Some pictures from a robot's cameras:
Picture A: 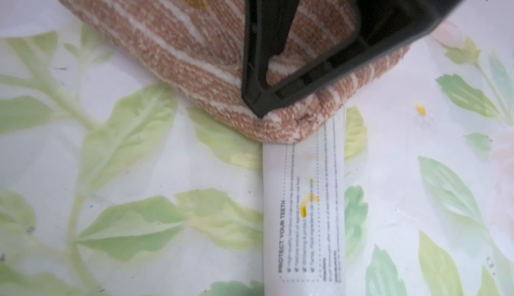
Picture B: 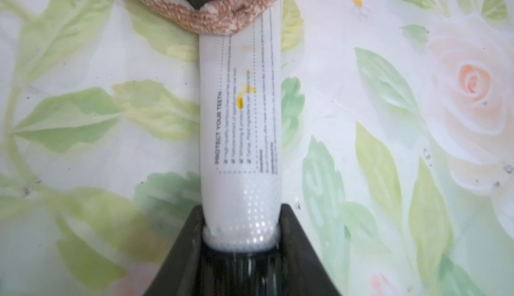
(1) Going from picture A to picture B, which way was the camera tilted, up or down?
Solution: Down
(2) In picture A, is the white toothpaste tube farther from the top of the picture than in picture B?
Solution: Yes
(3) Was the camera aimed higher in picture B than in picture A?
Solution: No
